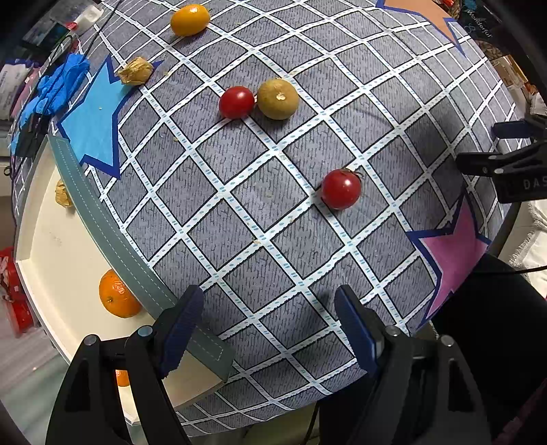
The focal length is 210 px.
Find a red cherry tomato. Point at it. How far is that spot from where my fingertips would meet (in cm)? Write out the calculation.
Where the fingertips would meet: pixel (269, 287), depth ≈ 13.1 cm
Red cherry tomato: pixel (341, 189), depth ≈ 11.0 cm
Ahead = object depth − fingertip depth = 11.0 − 13.1 = -2.1 cm
Right of the fingertips ≈ 4.0 cm
Down from the fingertips ≈ -5.9 cm
Straight-line distance = √(ahead² + right² + down²) = √((-2.1)² + 4.0² + (-5.9)²) = 7.4 cm
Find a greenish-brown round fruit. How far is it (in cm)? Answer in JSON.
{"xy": [278, 98], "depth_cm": 10.3}
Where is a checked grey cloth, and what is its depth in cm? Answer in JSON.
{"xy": [273, 212], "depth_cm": 13.1}
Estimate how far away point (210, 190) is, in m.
0.131
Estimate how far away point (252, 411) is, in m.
0.151
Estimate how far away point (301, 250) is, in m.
0.132
